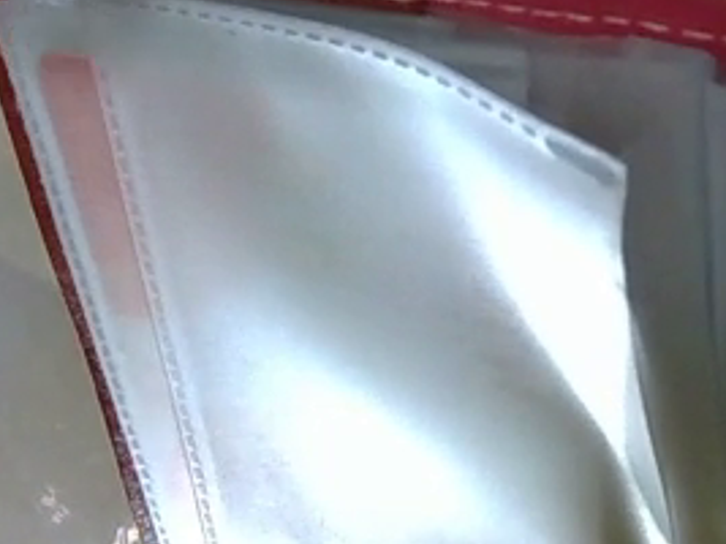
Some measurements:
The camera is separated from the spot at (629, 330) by 7.3 centimeters.
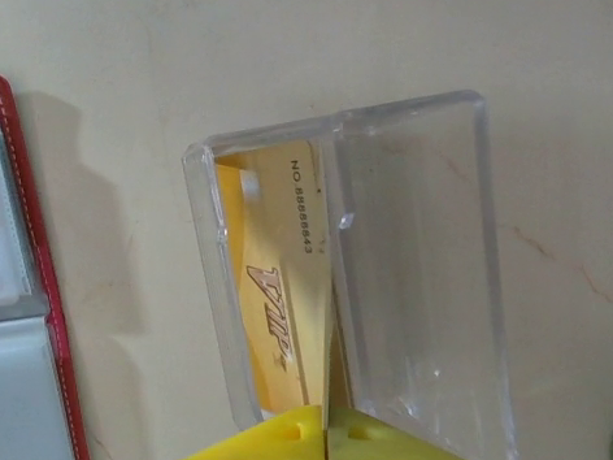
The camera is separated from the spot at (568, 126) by 17.0 centimeters.
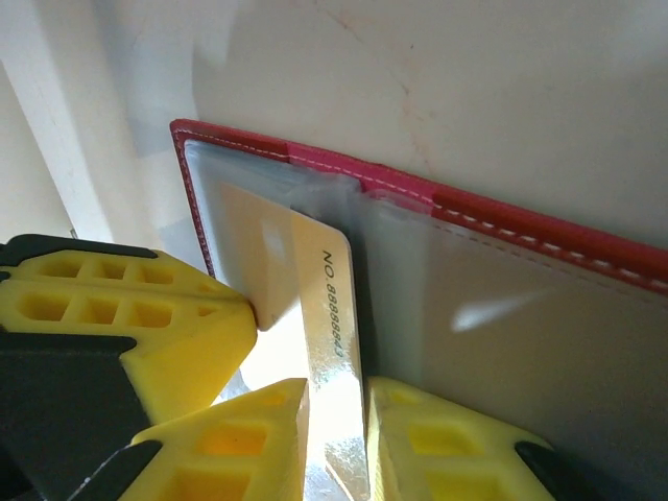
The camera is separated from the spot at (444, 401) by 7.7 centimeters.
